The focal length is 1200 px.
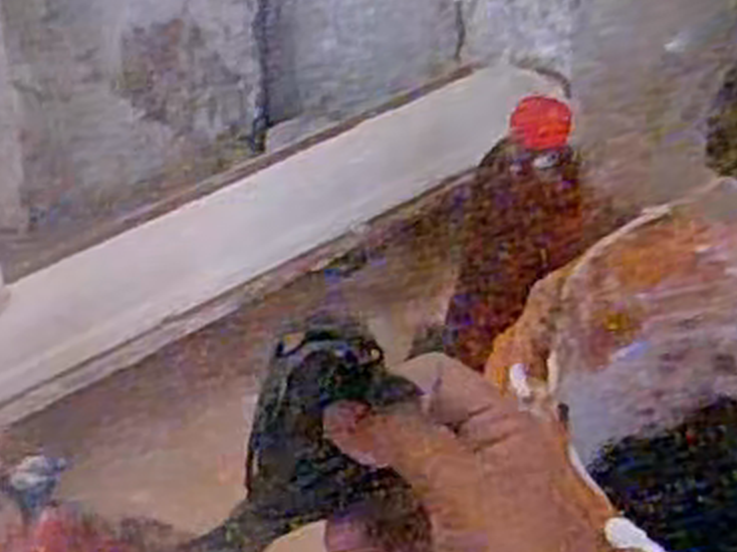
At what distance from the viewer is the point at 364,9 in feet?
6.46

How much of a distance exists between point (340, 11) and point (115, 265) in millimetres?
1230

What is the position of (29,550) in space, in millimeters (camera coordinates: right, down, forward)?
(-138, 111, 467)

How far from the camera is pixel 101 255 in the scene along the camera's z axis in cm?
86.6

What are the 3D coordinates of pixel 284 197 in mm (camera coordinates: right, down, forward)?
(-68, -59, 906)

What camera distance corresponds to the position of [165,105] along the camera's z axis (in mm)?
2431

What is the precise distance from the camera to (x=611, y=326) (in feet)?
2.21

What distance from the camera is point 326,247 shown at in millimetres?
851

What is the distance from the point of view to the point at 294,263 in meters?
0.86

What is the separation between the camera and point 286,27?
210.6 cm

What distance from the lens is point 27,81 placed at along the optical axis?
259.4 cm

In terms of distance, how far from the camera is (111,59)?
2.50 m

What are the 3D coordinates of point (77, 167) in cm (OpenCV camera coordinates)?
(-63.4, -23.5, 251.8)
